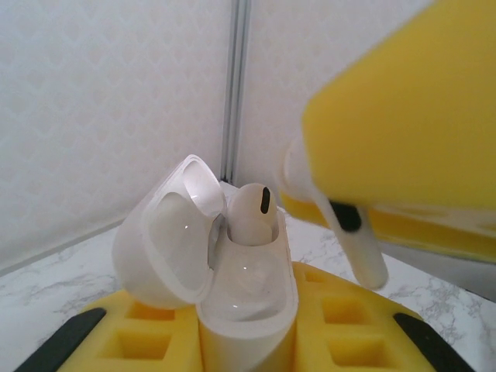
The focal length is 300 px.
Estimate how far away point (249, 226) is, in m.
0.091
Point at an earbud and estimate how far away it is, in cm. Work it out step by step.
Location: (252, 209)
Edge pixels: (226, 215), (276, 215)
Size in pixels = 276 − 226 = 50 px
True size ≈ 1.6 cm
Distance = focal length × true size ÷ size in pixels = 300 × 1.6 ÷ 50 = 9.6 cm
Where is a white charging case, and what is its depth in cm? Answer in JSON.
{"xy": [242, 287], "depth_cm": 7.3}
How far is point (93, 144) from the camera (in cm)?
57.1
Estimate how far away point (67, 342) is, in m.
0.058
